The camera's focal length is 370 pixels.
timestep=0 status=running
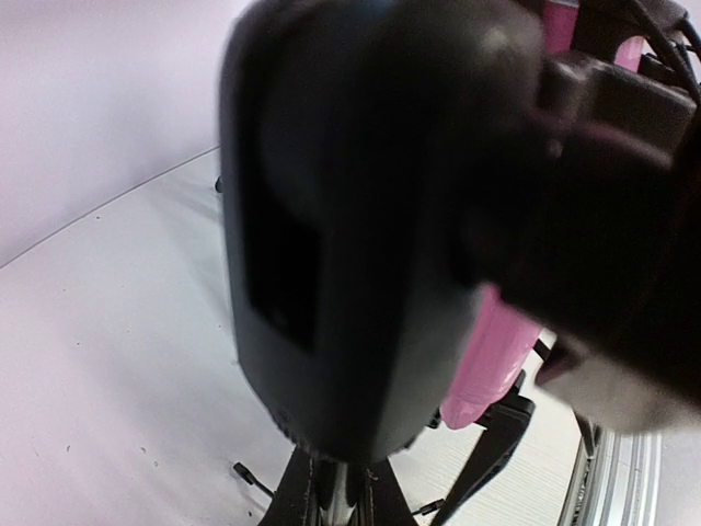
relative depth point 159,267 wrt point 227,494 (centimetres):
17
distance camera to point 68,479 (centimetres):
22
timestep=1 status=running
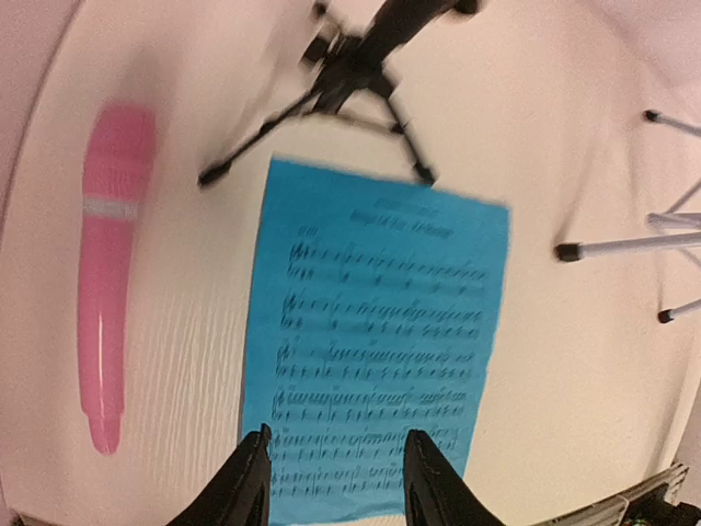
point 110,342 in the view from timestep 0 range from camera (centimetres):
33
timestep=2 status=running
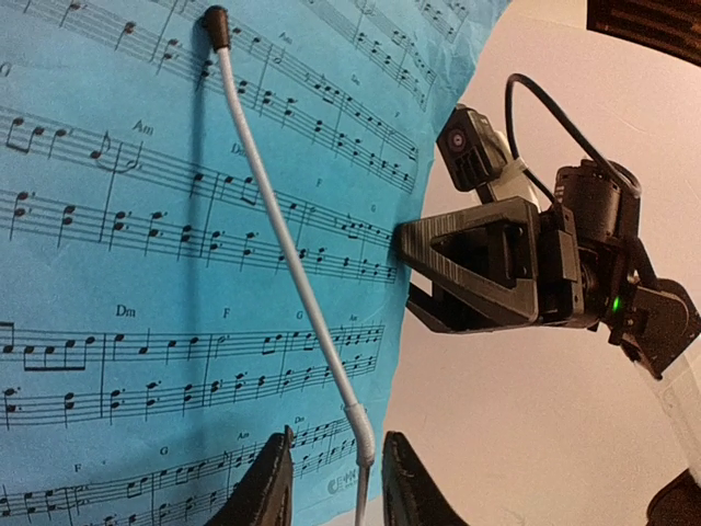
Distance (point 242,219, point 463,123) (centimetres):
18
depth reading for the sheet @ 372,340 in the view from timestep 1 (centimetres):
28
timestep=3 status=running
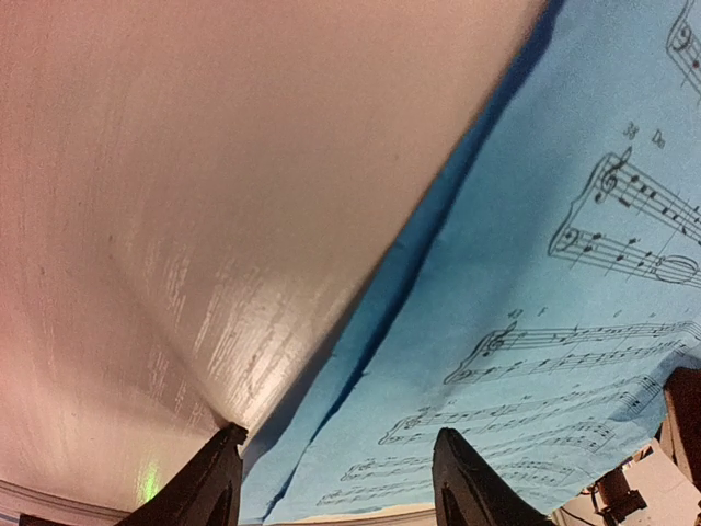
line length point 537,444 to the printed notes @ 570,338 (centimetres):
12
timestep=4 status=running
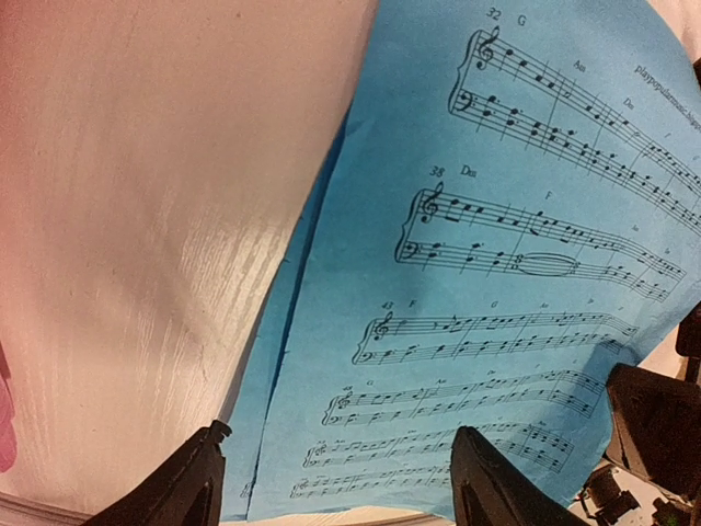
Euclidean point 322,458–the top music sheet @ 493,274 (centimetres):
12
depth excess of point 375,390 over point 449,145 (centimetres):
5
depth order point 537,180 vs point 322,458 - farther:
point 322,458
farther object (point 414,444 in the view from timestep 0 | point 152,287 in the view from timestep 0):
point 152,287 in the view from timestep 0
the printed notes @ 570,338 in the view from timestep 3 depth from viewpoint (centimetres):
9
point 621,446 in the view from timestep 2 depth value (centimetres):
37
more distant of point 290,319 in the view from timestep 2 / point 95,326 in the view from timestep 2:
point 290,319 in the view from timestep 2
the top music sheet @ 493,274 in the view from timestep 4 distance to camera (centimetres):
12
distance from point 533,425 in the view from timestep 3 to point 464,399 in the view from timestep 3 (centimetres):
7
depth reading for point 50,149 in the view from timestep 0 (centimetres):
39
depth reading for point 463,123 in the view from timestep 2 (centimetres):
22
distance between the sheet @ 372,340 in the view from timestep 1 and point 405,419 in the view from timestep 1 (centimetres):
8
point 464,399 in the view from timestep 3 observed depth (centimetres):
10
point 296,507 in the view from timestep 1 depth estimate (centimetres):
26
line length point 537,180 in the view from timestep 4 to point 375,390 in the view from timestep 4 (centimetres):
10
